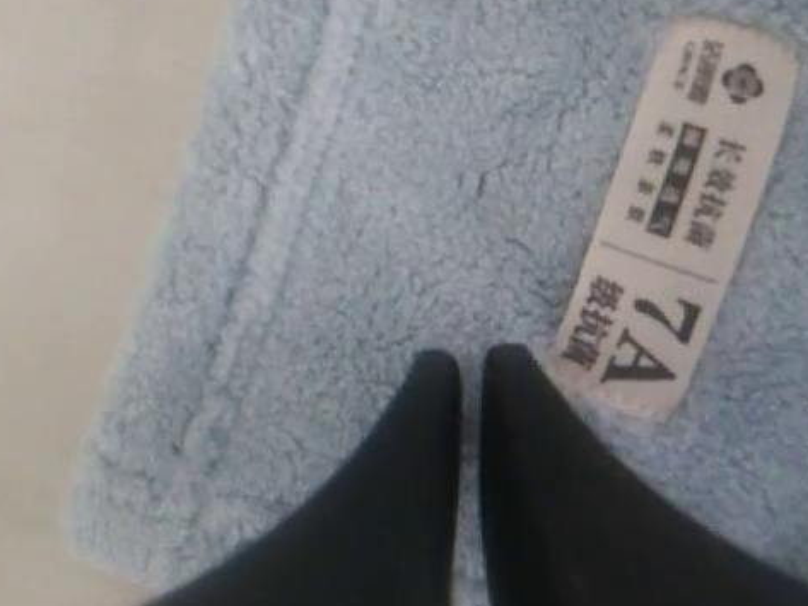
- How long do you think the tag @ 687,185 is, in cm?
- 6.0 centimetres
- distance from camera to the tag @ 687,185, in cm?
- 12.8 centimetres
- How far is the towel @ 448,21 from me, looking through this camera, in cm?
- 13.4 centimetres
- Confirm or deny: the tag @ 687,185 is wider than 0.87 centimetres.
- Yes
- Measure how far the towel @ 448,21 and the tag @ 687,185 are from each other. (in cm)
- 4.5 centimetres
